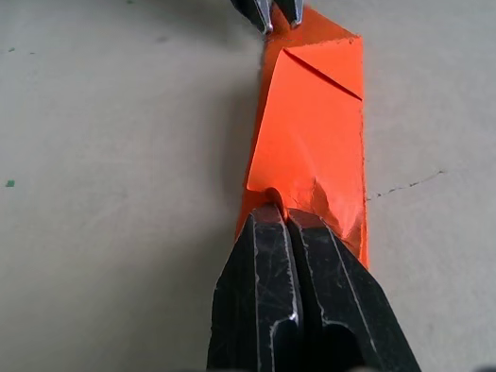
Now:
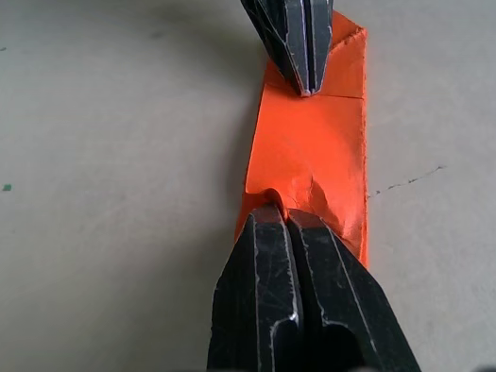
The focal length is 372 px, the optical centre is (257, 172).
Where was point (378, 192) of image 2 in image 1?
[379, 194]
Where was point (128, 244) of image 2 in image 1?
[127, 241]
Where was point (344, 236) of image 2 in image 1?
[344, 237]
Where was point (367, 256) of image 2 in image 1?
[368, 256]
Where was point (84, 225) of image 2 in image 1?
[84, 222]
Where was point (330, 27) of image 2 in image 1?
moved
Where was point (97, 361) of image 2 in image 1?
[94, 358]
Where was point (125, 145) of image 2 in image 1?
[127, 145]
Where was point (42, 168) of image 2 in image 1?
[44, 166]
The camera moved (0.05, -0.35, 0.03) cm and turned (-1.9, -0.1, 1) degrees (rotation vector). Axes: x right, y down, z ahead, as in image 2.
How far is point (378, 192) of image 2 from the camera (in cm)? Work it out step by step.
Same point in image 1: (379, 194)
Lens distortion: small
Without the rotation = (379, 194) rotated by (1.9, 0.1, -1) degrees = (380, 180)
Disparity in y = 180 - 192 = -12 px
Pixels from centre = 180 - 172 = 8 px
Depth = (focal length × move down - pixels from centre × move ahead) / disparity = (372 × (-0.35) - 8 × 0.03) / (-12) = (-130.2 - 0.24) / (-12) = -130.44 / (-12) = 10.9 cm
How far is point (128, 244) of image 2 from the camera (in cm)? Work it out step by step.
Same point in image 1: (127, 241)
Lens distortion: small
Without the rotation = (127, 241) rotated by (1.9, 0.1, -1) degrees = (130, 231)
Disparity in y = 231 - 244 = -13 px
Pixels from centre = 231 - 172 = 59 px
Depth = (focal length × move down - pixels from centre × move ahead) / disparity = (372 × (-0.35) - 59 × 0.03) / (-13) = (-130.2 - 1.77) / (-13) = -131.97 / (-13) = 10.2 cm
